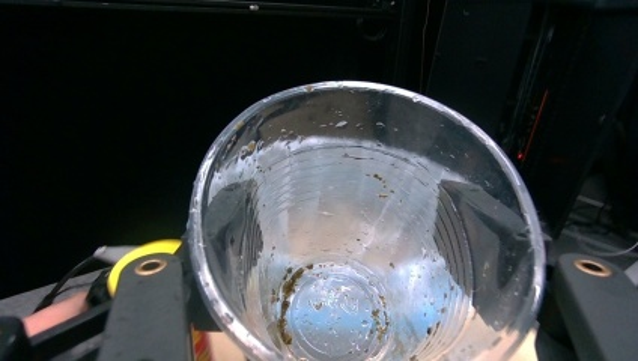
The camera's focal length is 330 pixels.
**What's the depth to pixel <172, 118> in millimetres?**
Around 983mm

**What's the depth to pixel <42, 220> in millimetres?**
Around 878mm

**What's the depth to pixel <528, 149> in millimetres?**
Around 1993mm

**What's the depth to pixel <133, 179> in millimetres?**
Around 983mm

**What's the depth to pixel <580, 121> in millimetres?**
Around 1548mm

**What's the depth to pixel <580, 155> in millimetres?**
Around 1505mm

